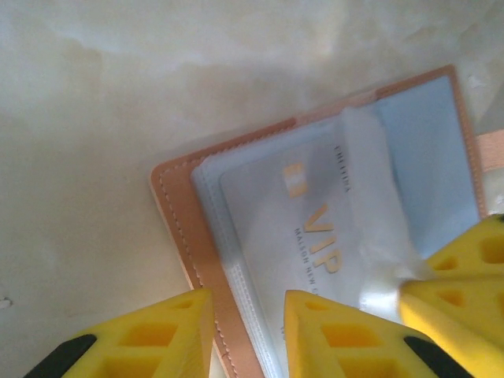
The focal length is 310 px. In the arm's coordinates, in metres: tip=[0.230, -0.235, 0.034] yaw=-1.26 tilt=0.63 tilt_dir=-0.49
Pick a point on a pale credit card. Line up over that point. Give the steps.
Pale credit card: pixel (315, 228)
Spot straight below the gripper: (226, 287)
Offset right in the image ~ 0.036 m
Offset up in the image ~ 0.019 m
Image right, in the arm's axes = (cos(yaw), sin(yaw)) = (cos(-1.26), sin(-1.26)) = (0.306, -0.952)
Image up, in the arm's axes = (-sin(yaw), cos(yaw)) = (0.952, 0.306)
Move = offset right * image right + offset up * image up = 0.036 * (0.306, -0.952) + 0.019 * (0.952, 0.306) = (0.029, -0.028) m
Target = tip + move = (0.230, -0.235) + (0.029, -0.028) = (0.259, -0.263) m
Length of the move = sqrt(0.029**2 + (-0.028)**2) = 0.040 m
Already lined up (within 0.02 m)? 0.040 >= 0.02, so no
